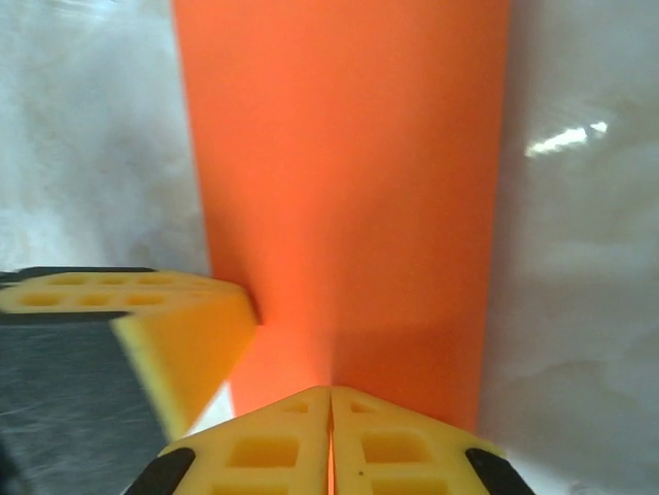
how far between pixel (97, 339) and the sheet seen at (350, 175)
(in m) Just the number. 0.063
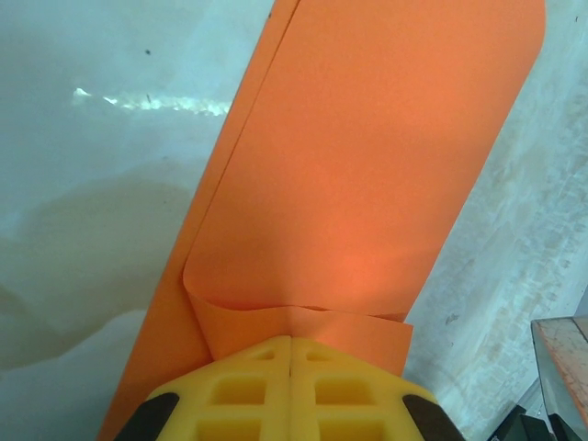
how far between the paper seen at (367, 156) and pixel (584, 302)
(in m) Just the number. 0.606
